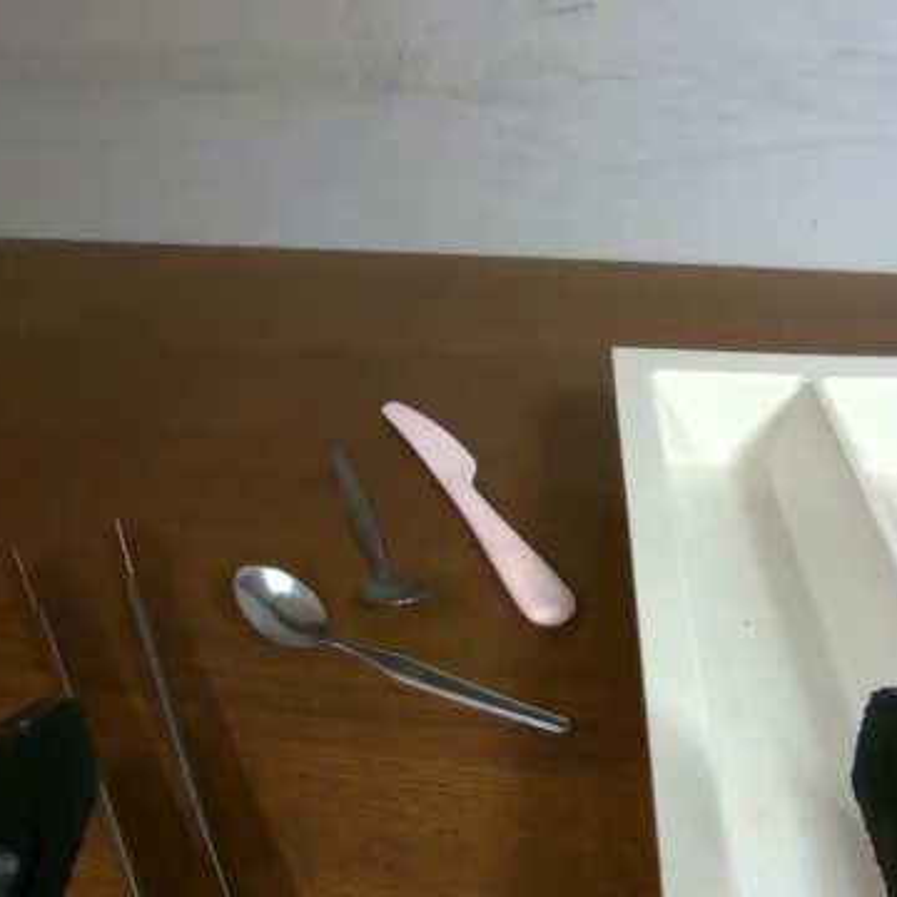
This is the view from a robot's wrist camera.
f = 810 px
- Which side of the spoon at (282, 606) would you tap to send it away from the middle of the picture, right or left?
= right
- If a vertical crop line were drawn between the spoon at (282, 606) and the thin metal utensil at (38, 611), which side, left or right, should you keep to retain the spoon at (282, 606)?
= right
- To make more packing room between the gripper and the thin metal utensil at (38, 611), which direction should the thin metal utensil at (38, 611) be pushed, as seen from the camera, right or left?
= left
